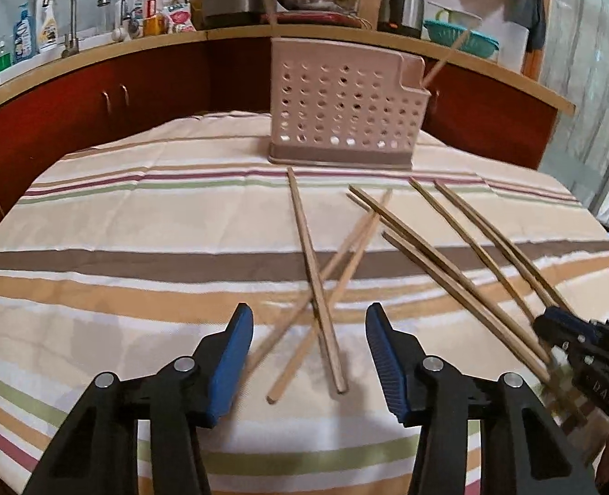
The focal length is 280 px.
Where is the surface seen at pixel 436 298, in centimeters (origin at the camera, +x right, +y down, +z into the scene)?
(9.5, 3.8, 18.7)

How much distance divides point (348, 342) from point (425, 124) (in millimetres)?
679

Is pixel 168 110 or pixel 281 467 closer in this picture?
pixel 281 467

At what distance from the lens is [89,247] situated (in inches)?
7.78

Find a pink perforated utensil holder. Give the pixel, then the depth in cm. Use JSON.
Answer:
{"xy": [342, 106], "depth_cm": 27.5}

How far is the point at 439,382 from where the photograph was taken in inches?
2.65

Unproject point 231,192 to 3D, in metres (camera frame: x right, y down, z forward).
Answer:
(-0.072, -0.054, 0.268)

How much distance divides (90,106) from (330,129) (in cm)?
63.8

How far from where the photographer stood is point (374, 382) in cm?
14.0

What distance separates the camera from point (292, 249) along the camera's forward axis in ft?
0.703

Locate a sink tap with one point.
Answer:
[73,21]

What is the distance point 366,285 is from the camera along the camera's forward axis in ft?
0.632

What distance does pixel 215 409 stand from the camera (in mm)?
66

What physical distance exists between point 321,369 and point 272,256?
0.305 feet

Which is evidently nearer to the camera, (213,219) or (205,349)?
(205,349)

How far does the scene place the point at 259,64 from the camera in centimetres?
73.1

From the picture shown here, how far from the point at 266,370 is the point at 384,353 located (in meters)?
0.077

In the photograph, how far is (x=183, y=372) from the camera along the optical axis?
0.073 meters

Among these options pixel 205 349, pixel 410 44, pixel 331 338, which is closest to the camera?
pixel 205 349

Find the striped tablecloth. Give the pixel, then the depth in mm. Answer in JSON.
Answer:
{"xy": [127, 243], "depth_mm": 206}
